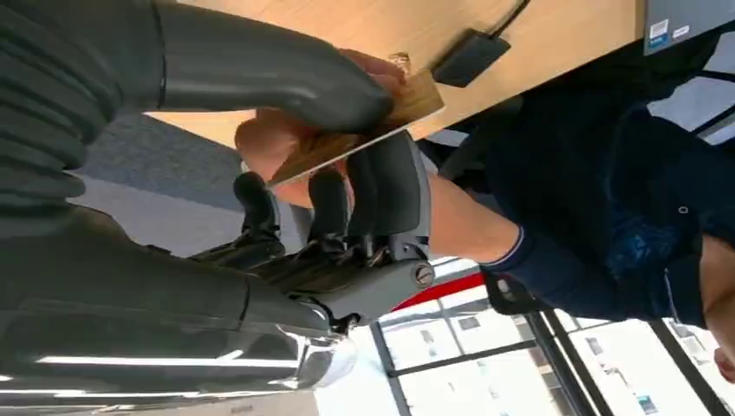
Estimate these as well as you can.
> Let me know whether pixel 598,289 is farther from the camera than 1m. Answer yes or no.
No.
